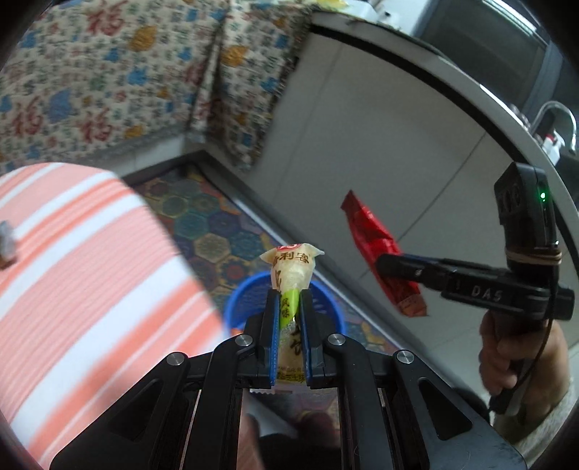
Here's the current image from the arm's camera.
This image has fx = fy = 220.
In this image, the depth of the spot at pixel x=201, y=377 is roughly seven centimetres.
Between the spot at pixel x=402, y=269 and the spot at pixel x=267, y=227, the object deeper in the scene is the spot at pixel x=267, y=227.
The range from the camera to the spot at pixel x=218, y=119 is seventy-four centimetres.
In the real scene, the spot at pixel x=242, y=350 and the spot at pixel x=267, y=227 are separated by eighty-three centimetres, point to point.
